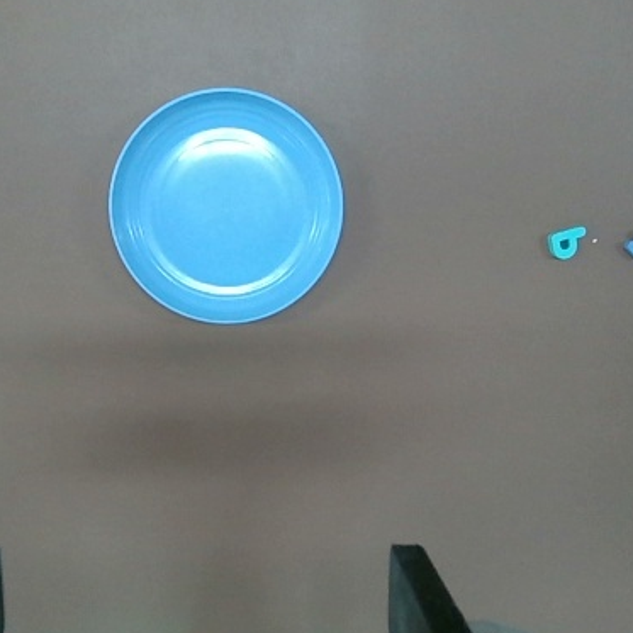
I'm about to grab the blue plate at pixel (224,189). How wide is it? 7.7 in
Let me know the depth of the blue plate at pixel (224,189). 22.4 in
